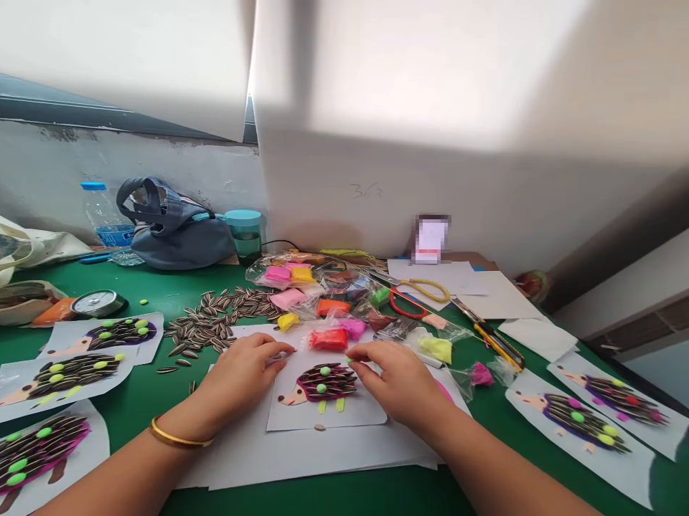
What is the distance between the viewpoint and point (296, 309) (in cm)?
42.0

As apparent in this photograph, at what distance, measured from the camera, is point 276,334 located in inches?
15.36

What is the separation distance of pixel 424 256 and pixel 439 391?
40.0 cm

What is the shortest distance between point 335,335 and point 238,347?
15.0 cm

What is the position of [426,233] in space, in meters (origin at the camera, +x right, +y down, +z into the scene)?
(0.204, -0.083, 0.580)

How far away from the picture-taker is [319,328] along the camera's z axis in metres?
0.396

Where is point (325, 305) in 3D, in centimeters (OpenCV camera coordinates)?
(-3.7, 12.6, 45.3)

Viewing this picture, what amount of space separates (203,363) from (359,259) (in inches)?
17.47

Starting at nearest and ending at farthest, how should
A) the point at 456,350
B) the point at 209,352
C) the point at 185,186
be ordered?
the point at 209,352 → the point at 456,350 → the point at 185,186

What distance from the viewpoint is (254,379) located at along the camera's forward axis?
266mm

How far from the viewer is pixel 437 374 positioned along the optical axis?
13.93 inches

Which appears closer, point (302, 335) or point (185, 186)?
point (302, 335)

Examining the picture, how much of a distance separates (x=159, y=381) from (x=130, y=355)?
0.241ft

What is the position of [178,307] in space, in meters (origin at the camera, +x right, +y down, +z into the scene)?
(-0.309, 0.122, 0.416)

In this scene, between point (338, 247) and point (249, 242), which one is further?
point (338, 247)

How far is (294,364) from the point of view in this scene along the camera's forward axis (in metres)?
0.343

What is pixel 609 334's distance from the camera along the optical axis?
0.612m

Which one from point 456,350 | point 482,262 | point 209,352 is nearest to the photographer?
point 209,352

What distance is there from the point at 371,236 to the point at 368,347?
1.358 ft

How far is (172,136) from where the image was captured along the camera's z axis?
16.39 inches

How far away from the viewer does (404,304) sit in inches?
20.04

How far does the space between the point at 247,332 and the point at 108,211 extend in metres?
0.432

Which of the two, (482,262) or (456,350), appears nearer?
(456,350)
